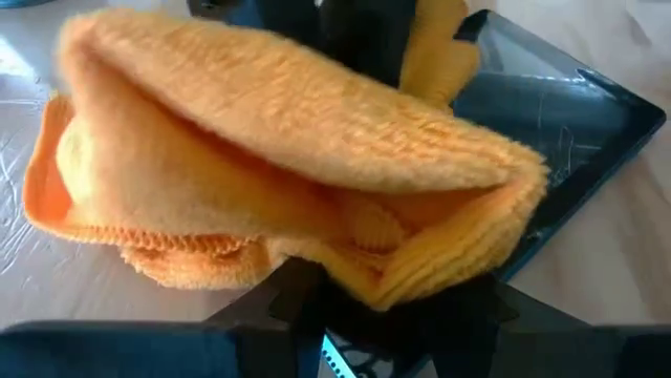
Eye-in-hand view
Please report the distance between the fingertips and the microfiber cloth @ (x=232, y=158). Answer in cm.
~5.2 centimeters
